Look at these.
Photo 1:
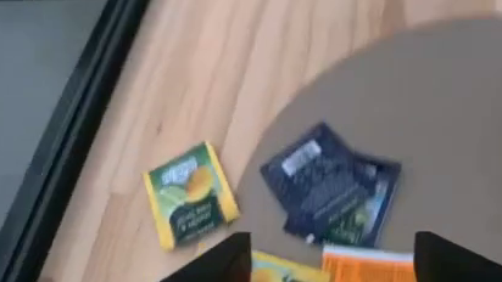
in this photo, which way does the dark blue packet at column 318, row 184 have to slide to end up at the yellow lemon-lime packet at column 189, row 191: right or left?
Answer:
left
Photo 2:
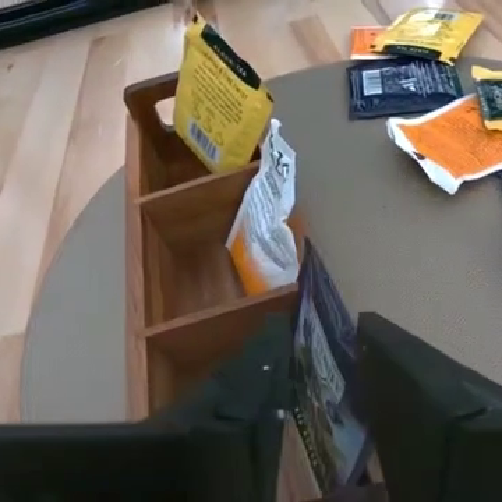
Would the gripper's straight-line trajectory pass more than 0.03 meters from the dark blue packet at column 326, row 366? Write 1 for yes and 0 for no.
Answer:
0
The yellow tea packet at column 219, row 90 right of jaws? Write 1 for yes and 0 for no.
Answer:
0
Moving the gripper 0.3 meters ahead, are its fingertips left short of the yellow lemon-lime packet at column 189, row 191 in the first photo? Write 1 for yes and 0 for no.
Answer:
0
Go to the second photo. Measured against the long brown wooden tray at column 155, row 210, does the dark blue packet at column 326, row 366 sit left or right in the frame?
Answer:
right
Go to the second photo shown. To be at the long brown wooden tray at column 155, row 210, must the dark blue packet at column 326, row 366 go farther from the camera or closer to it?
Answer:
farther
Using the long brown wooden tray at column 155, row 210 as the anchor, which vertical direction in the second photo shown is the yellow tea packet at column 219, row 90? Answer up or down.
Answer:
up
